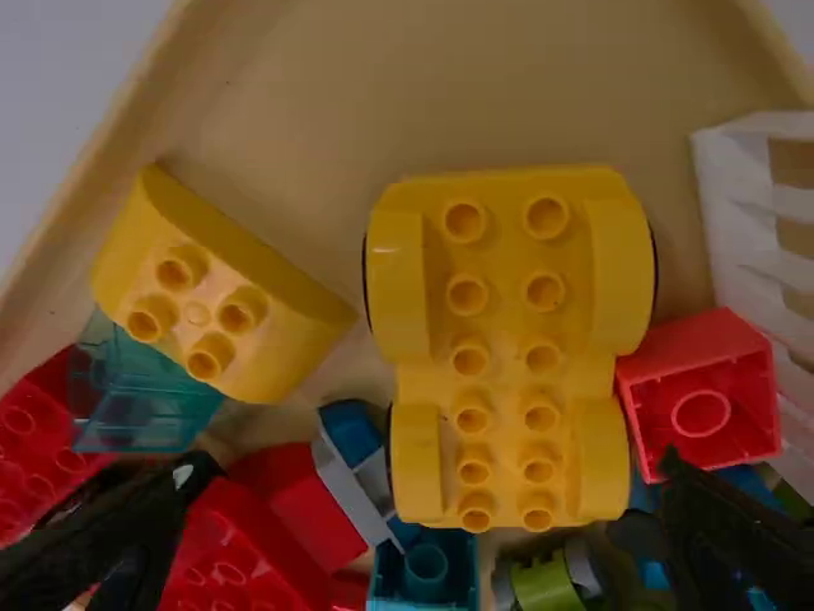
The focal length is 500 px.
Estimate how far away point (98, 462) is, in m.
0.141
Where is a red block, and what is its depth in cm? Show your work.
Position in the image: (696, 387)
Edges: (625, 408), (773, 377)
Size in pixels = sqrt((773 - 625)^2 + (408 - 377)^2) = 151 px
Physical size: about 3.3 cm
Distance = focal length * physical size / size in pixels = 500 * 3.3 / 151 = 10.9 cm
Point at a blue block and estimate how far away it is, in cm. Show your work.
Position in the image: (136, 401)
Edges: (70, 370), (187, 446)
Size in pixels = sqrt((187 - 70)^2 + (446 - 370)^2) = 140 px
Physical size: about 3.7 cm
Distance = focal length * physical size / size in pixels = 500 * 3.7 / 140 = 13.2 cm
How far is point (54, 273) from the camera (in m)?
0.131
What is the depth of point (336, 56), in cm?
10.9
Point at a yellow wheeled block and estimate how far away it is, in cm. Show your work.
Position in the image: (510, 279)
Edges: (389, 359), (637, 342)
Size in pixels = sqrt((637 - 389)^2 + (359 - 342)^2) = 249 px
Physical size: about 5.3 cm
Distance = focal length * physical size / size in pixels = 500 * 5.3 / 249 = 10.6 cm
